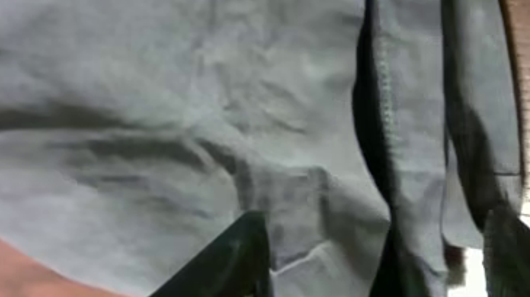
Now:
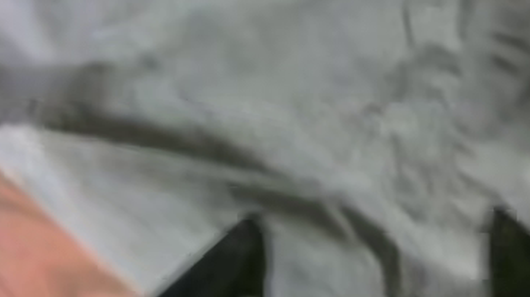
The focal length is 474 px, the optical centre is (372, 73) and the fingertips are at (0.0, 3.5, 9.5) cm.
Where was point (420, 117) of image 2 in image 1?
[231, 42]
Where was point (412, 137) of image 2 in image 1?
[230, 61]
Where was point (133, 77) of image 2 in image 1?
out of view
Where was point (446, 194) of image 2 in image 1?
[258, 103]
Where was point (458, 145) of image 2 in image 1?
[259, 58]
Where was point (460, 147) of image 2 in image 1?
[260, 59]
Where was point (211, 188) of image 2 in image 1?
[73, 152]
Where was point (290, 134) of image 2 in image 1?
[140, 86]
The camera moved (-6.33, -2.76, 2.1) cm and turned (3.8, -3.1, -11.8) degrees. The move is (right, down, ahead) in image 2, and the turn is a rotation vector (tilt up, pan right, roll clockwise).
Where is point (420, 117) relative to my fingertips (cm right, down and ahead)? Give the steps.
Match in image 1: (231, 42)
Lens distortion: small
Without the rotation = (231, 42) rotated by (-3.8, 3.1, 11.8) degrees = (265, 48)
Disparity in x = 265 - 420 = -155 px
Pixels from centre = 265 - 372 = -107 px
Depth = (focal length · move right - pixels from centre · move ahead) / disparity = (474 · (-6.33) - (-107) · 2.1) / (-155) = (-3000.42 - (-224.7)) / (-155) = -2775.72 / (-155) = 17.9 cm
Right of the camera = (x - centre x) · depth / focal length = (420 - 372) · 17.9 / 474 = 1.8 cm
Down from the camera = (y - centre y) · depth / focal length = (117 - 73) · 17.9 / 474 = 1.7 cm
Offset = (right, down, depth) - fingertips = (1.8, 1.7, 17.9) - (0.0, 3.5, 9.5) = (1.8, -1.8, 8.4) cm
Between the fingers? no
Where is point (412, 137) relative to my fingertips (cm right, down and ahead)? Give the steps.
Match in image 1: (230, 61)
Lens distortion: small
Without the rotation = (230, 61) rotated by (-3.8, 3.1, 11.8) degrees = (260, 66)
Disparity in x = 260 - 412 = -152 px
Pixels from centre = 260 - 372 = -112 px
Depth = (focal length · move right - pixels from centre · move ahead) / disparity = (474 · (-6.33) - (-112) · 2.1) / (-152) = (-3000.42 - (-235.2)) / (-152) = -2765.22 / (-152) = 18.2 cm
Right of the camera = (x - centre x) · depth / focal length = (412 - 372) · 18.2 / 474 = 1.5 cm
Down from the camera = (y - centre y) · depth / focal length = (137 - 73) · 18.2 / 474 = 2.5 cm
Offset = (right, down, depth) - fingertips = (1.5, 2.5, 18.2) - (0.0, 3.5, 9.5) = (1.5, -1.0, 8.7) cm
Between the fingers? no
